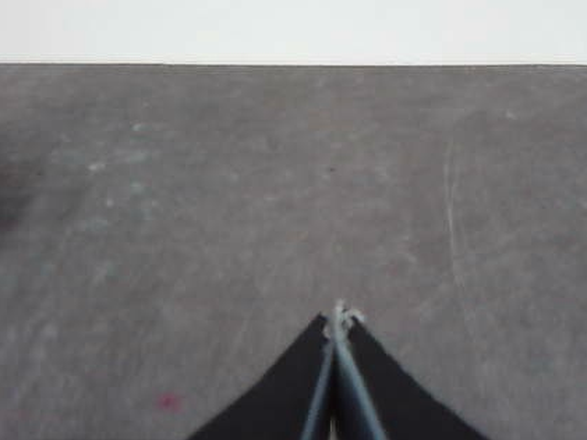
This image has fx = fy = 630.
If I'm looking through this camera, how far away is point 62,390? 12.0 inches
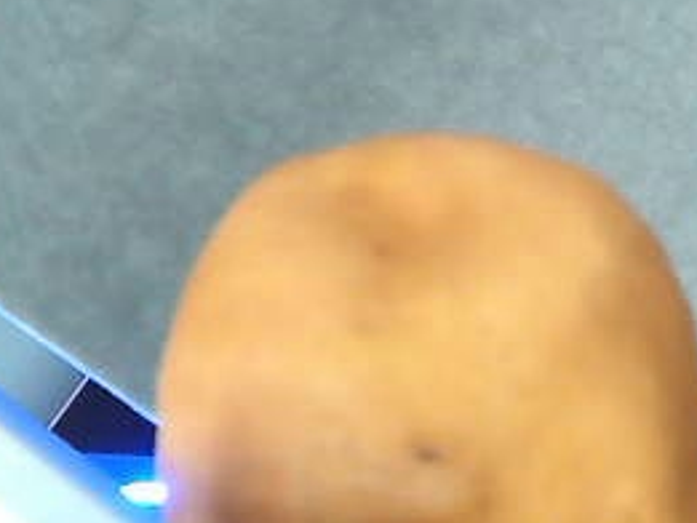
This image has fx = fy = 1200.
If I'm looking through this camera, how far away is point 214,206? 13.3 inches
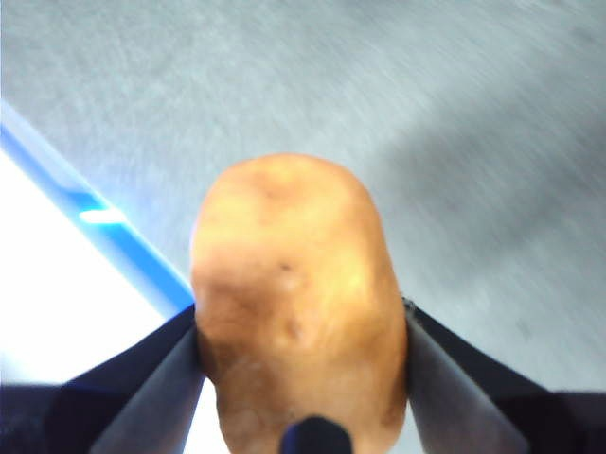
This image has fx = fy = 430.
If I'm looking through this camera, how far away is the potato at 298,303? 3.5 inches
